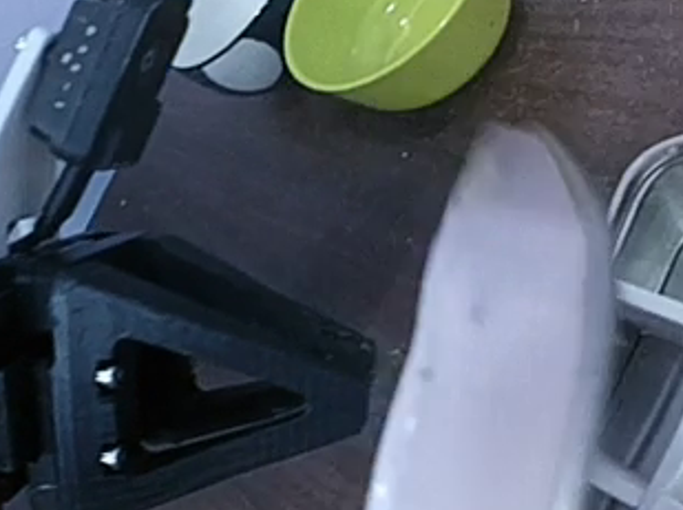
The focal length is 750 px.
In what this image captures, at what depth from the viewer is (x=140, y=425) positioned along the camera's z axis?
17.7 cm

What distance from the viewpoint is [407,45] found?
35.9 centimetres

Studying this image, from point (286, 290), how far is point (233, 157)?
0.12m

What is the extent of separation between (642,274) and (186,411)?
132 mm

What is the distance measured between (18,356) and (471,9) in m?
0.21

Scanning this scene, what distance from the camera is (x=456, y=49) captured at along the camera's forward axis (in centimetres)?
29.6

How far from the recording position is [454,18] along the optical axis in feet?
0.92

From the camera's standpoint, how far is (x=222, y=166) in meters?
0.45

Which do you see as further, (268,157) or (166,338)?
(268,157)

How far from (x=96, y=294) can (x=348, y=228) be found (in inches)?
7.94

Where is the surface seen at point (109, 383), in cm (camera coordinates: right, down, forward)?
(-5.2, 2.8, 16.2)

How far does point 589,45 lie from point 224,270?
183mm

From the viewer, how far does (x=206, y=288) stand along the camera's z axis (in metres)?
0.22

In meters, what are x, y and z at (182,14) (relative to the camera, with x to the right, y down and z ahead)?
(-0.042, -0.066, 0.195)

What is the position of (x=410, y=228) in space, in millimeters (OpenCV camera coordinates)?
(29, -12, 323)

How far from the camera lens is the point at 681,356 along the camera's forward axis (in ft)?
0.73

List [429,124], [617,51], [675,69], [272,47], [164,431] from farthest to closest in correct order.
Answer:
[272,47] → [429,124] → [617,51] → [675,69] → [164,431]

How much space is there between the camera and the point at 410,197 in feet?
1.09

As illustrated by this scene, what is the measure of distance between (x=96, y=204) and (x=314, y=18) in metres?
0.27

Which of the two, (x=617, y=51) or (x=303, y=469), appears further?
(x=303, y=469)

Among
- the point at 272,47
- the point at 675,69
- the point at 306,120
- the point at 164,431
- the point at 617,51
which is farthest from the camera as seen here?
the point at 306,120

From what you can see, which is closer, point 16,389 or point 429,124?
point 16,389

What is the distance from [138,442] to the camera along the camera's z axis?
174mm
